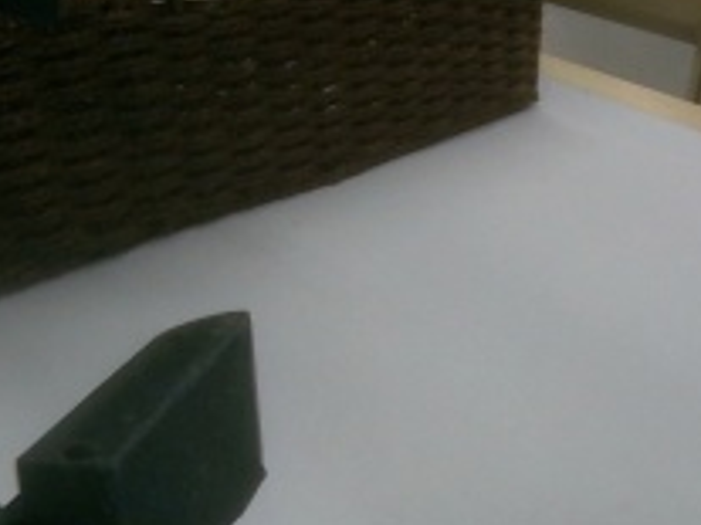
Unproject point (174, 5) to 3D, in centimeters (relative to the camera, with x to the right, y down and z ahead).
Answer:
(-7.7, -11.6, 35.5)

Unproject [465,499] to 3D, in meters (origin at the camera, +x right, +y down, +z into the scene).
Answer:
(0.039, 0.080, 0.242)

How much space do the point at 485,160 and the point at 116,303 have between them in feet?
0.759

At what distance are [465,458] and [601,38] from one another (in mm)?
2450

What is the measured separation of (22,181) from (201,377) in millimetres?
297

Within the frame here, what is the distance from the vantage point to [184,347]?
0.292ft

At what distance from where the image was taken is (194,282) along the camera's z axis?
36.2 centimetres

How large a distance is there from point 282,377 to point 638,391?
0.142 m

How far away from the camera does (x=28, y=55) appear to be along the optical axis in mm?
331

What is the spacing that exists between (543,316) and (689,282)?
7.9 cm

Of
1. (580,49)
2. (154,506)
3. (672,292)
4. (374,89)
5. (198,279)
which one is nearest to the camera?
(154,506)

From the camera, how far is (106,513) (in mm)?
67

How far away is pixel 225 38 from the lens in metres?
0.375

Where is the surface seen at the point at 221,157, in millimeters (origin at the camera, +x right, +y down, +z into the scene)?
(-64, -53, 396)

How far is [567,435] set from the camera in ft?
0.858

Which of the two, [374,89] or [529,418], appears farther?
[374,89]

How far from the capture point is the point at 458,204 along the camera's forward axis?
1.352ft

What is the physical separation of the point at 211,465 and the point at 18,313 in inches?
11.66

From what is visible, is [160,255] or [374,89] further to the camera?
[374,89]

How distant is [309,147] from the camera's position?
0.424 meters

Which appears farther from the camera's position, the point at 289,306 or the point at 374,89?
the point at 374,89

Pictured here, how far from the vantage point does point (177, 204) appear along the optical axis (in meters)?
0.394

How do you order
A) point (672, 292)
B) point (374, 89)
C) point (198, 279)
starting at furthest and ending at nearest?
point (374, 89), point (198, 279), point (672, 292)
